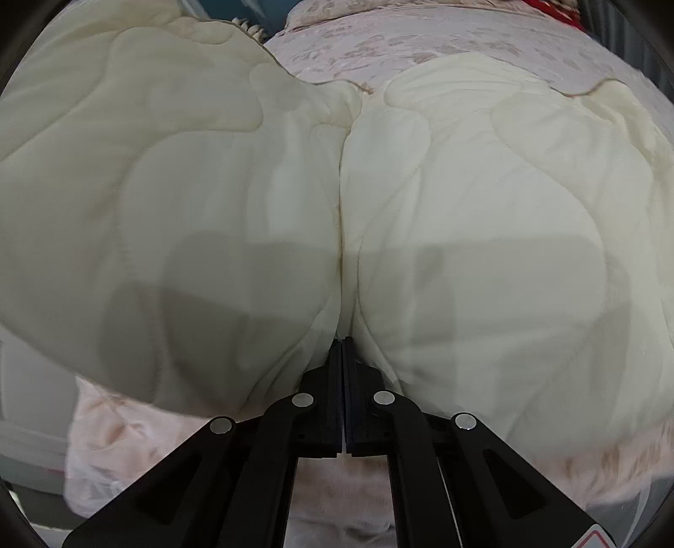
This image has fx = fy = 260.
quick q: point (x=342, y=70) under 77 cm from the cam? yes
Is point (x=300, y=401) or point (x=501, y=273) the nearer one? Going with point (x=300, y=401).
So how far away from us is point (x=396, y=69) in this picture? Depth: 28 cm.
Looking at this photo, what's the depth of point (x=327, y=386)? Somewhere near 9 cm.
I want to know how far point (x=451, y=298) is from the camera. 10 cm.
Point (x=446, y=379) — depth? The camera is 10 cm from point (x=446, y=379).
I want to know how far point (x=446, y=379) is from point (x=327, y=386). They're about 5 cm apart.
